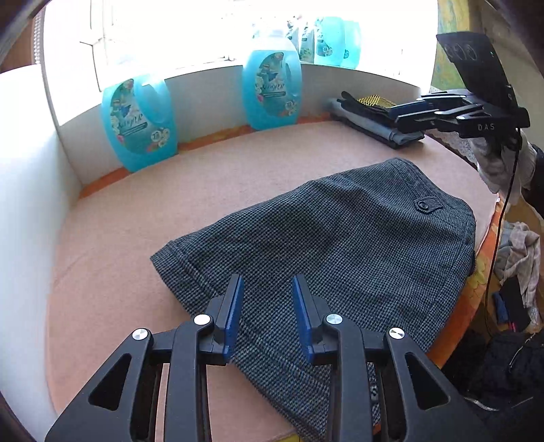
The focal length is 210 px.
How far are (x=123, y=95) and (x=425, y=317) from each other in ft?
1.87

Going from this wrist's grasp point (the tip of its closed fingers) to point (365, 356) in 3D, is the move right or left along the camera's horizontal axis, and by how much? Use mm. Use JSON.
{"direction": "right", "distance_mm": 33}

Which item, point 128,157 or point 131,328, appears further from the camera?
point 128,157

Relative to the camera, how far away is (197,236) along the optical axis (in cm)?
18.8

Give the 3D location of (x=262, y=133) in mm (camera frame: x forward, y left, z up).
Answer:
(476, 13, 223)

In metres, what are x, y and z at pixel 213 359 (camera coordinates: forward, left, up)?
(0.062, 0.020, -0.049)

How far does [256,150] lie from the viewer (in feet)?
1.35

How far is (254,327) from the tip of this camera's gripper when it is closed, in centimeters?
5.2

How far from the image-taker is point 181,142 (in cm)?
48.2

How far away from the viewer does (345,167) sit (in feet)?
1.19

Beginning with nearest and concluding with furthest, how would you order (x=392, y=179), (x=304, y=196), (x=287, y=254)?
(x=287, y=254) < (x=304, y=196) < (x=392, y=179)

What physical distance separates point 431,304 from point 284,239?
0.16 m

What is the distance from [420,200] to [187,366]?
0.33m

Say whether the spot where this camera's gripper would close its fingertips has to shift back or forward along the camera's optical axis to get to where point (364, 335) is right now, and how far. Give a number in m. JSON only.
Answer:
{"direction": "back", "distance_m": 0.062}

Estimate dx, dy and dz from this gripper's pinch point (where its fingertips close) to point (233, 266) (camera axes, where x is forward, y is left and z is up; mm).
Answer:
(47, 30, -1)

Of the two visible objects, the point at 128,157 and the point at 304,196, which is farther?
the point at 128,157

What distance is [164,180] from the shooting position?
0.35 meters

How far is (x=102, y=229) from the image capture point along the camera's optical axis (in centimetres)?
26.9

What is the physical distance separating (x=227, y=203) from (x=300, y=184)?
0.389ft

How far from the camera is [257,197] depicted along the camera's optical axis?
304 millimetres

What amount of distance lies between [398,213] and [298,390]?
212 millimetres

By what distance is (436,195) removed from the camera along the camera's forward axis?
258 mm

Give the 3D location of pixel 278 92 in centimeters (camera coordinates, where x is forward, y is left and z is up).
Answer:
(44.0, -2.5, 32.5)

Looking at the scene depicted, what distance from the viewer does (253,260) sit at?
18.2 centimetres

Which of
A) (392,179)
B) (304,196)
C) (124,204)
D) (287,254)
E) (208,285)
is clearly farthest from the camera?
(124,204)

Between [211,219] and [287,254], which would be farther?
[211,219]

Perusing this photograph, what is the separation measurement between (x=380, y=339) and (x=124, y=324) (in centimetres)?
23.2
